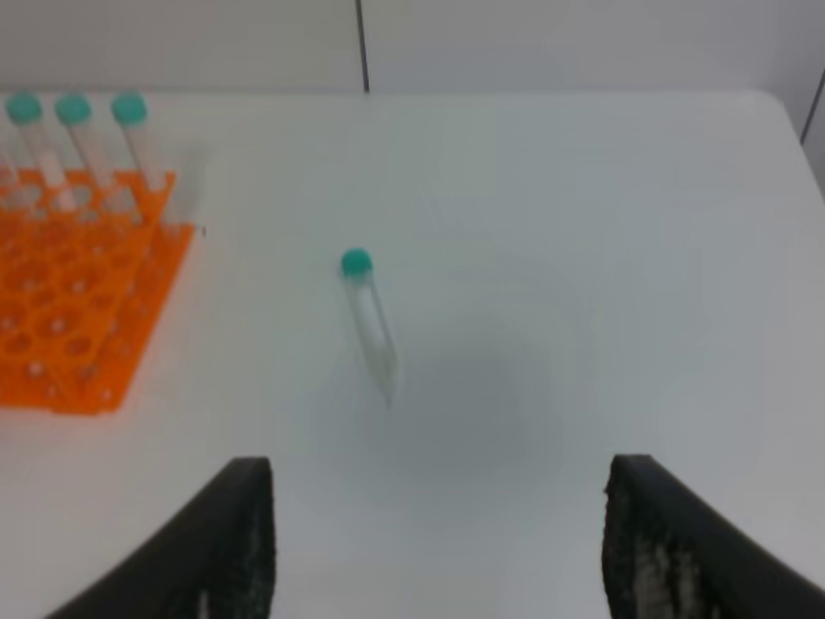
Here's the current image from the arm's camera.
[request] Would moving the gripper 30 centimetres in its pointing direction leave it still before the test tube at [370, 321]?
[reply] Yes.
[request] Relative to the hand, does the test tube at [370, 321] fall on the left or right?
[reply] Left.
